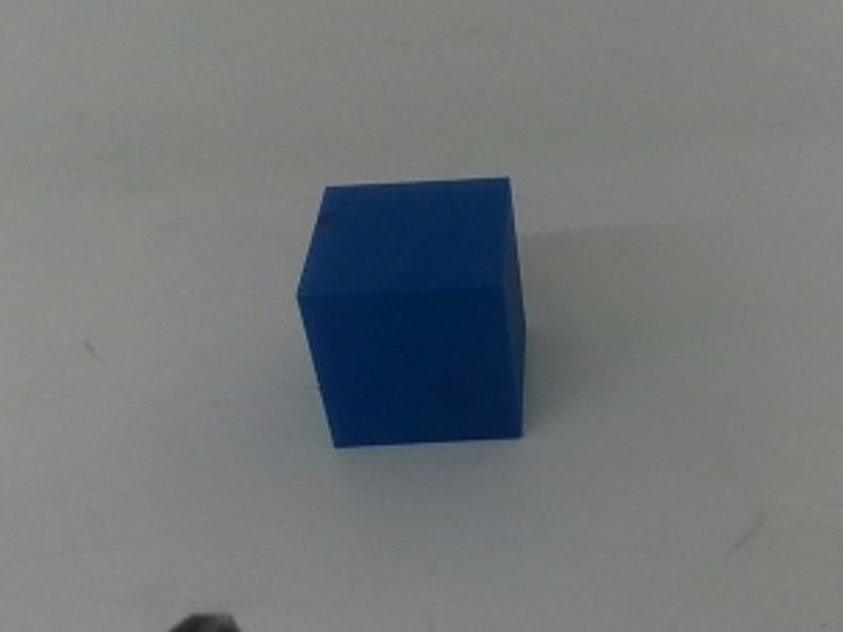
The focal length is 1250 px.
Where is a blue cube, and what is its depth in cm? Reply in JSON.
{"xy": [410, 307], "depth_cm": 30.3}
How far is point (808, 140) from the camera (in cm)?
44.8
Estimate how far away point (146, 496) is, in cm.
32.5
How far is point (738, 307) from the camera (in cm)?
37.3
